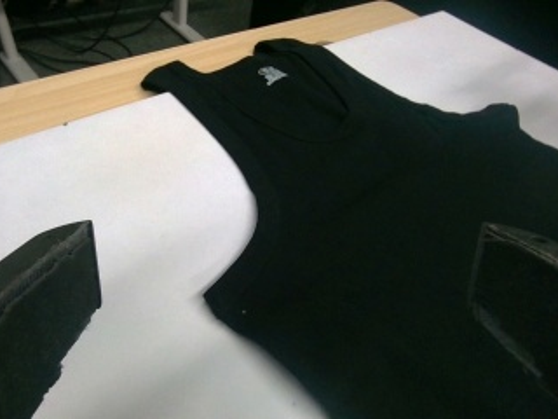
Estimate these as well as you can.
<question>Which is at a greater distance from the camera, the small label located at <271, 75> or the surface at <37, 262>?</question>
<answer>The small label located at <271, 75>.</answer>
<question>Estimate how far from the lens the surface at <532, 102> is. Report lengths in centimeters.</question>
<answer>47.0 cm.</answer>
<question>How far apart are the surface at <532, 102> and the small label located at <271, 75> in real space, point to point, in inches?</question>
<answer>12.7 in.</answer>
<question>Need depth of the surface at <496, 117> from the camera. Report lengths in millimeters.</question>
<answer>407 mm.</answer>
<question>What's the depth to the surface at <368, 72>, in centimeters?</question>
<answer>43.2 cm.</answer>
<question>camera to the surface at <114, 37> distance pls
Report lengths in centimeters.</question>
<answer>157.1 cm.</answer>
